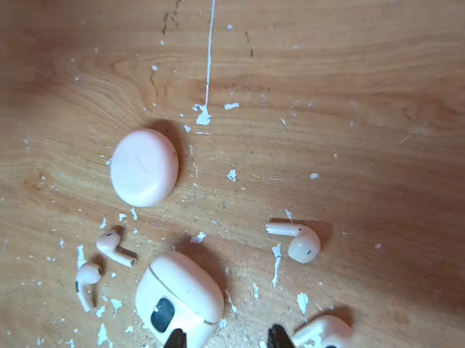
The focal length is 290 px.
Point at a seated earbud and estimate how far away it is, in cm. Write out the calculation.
Location: (108, 241)
Endpoints: (104, 235), (123, 265)
Apparent size = √((123 - 104)² + (265 - 235)²) = 36 px
Physical size ≈ 2.4 cm
Distance from the camera = focal length · physical size / apparent size = 290 · 2.4 / 36 = 19.3 cm
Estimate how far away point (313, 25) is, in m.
0.178
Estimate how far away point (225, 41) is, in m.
0.199
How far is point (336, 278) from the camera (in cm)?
15.7
